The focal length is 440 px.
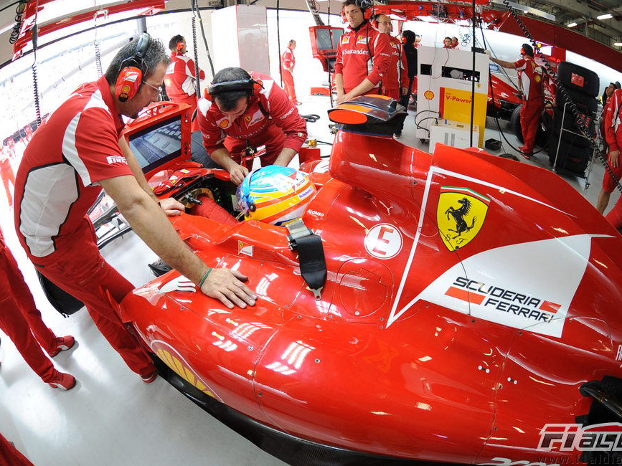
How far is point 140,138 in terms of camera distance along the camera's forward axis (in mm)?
3130

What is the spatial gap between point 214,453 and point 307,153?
2.18m

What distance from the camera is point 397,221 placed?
189 cm

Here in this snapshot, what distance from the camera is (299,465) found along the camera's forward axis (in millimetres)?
1894

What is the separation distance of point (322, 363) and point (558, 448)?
0.82 m

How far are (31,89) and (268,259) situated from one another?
135 inches

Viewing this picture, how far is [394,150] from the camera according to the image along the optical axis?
1851 millimetres

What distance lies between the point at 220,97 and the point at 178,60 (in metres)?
3.78

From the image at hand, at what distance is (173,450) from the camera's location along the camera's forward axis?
85.9 inches

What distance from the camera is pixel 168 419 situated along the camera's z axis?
2.35 metres

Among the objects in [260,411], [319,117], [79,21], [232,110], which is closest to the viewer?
[260,411]

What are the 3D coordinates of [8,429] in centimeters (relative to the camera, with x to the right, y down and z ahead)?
(-163, 106, 240)

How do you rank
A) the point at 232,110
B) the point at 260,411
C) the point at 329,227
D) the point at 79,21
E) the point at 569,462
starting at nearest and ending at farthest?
the point at 569,462 < the point at 260,411 < the point at 329,227 < the point at 232,110 < the point at 79,21

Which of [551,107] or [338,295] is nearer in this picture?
[338,295]

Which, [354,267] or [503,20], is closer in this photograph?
[354,267]

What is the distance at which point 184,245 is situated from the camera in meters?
1.91

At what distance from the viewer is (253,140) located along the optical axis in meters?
3.59

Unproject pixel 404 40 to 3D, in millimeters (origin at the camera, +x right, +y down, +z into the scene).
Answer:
(1066, -2200, 4989)

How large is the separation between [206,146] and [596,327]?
277 cm

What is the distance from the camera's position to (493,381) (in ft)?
5.10

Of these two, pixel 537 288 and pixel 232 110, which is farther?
pixel 232 110

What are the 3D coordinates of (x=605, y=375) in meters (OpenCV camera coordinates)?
(1.04, 0.50, 1.53)

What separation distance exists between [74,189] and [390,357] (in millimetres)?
1552
